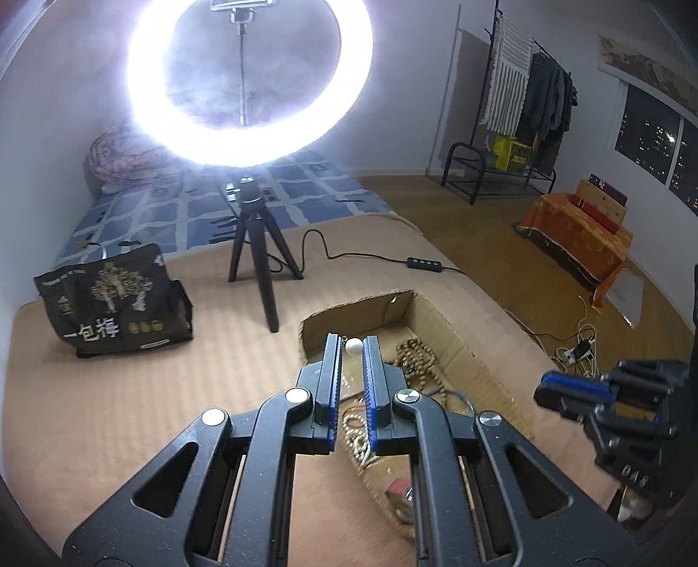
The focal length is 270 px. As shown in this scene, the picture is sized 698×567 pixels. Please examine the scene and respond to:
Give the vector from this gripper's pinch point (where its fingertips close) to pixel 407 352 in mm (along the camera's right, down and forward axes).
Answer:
(72, 61, 191)

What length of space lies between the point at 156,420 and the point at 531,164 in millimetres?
2719

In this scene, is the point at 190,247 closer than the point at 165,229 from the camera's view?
Yes

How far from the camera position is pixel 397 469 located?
0.221m

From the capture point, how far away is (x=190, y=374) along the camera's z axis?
0.281m

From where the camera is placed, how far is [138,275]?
245 mm

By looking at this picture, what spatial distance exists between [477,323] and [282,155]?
37.8cm

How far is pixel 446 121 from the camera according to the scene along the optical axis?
179.5 cm

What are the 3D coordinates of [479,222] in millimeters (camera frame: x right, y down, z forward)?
(792, -322, 1490)

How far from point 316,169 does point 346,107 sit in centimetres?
73.5

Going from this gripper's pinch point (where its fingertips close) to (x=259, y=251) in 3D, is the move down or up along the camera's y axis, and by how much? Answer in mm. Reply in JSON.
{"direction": "up", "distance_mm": 64}

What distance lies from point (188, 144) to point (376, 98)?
1656mm

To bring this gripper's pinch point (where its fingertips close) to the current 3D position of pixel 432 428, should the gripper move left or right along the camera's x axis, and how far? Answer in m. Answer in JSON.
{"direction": "right", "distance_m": 0.023}

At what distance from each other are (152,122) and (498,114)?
2.027m

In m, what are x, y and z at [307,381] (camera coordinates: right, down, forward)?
(-0.015, 0.038, 0.091)

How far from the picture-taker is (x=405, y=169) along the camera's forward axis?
195.1cm

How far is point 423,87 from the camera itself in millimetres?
1532

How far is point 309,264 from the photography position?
477 mm

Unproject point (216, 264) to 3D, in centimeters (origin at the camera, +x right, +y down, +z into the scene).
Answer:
(-24.2, -1.9, 44.4)

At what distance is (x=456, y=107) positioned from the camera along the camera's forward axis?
1.743 meters

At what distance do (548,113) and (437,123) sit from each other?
96.7cm

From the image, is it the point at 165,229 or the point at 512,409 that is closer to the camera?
the point at 512,409

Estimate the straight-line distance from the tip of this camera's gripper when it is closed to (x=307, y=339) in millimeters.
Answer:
191

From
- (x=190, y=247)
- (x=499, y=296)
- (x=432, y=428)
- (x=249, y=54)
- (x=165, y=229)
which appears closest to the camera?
(x=432, y=428)

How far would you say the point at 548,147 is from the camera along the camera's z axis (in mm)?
1699

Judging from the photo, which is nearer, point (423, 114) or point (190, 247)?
point (190, 247)

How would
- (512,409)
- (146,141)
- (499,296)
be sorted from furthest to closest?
1. (499,296)
2. (146,141)
3. (512,409)
